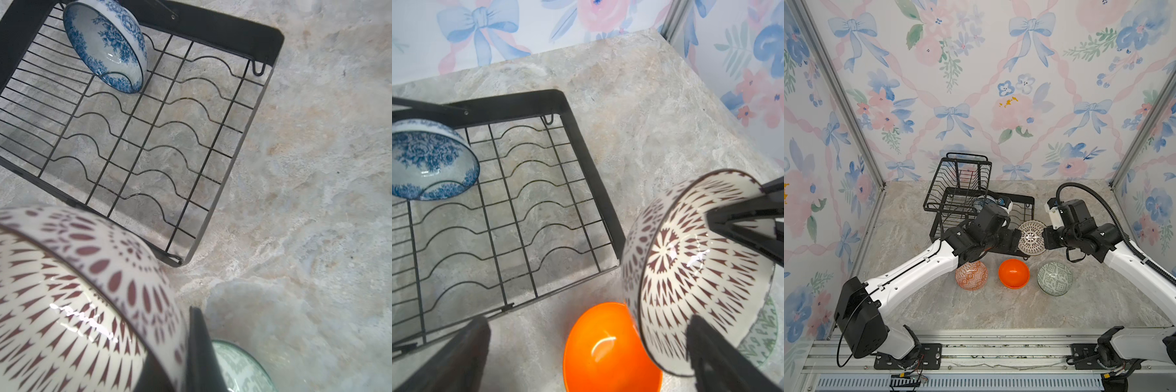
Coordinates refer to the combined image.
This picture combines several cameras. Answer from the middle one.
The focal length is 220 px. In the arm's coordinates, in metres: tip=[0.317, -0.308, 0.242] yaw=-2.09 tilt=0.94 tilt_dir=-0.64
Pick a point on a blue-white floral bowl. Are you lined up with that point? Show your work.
Blue-white floral bowl: pixel (420, 159)
Spot straight below the gripper: (558, 321)
Gap right in the picture ≈ -0.206 m
Gap up in the picture ≈ 0.192 m
Picture right, in the arm's axes = (cos(yaw), sin(yaw)) = (cos(-2.09), sin(-2.09)) = (-0.496, -0.868)
Picture up, in the arm's axes = (-sin(yaw), cos(yaw)) = (0.868, -0.496)
Move = gap right × picture right + gap up × picture up = -0.206 × (-0.496, -0.868) + 0.192 × (0.868, -0.496) = (0.269, 0.084) m
New position = tip + move = (0.317, -0.308) + (0.269, 0.084) = (0.586, -0.224) m
Distance to move = √(0.269² + 0.084²) = 0.282 m
Lined up (within 0.02 m)? 0.282 ≥ 0.02, so no
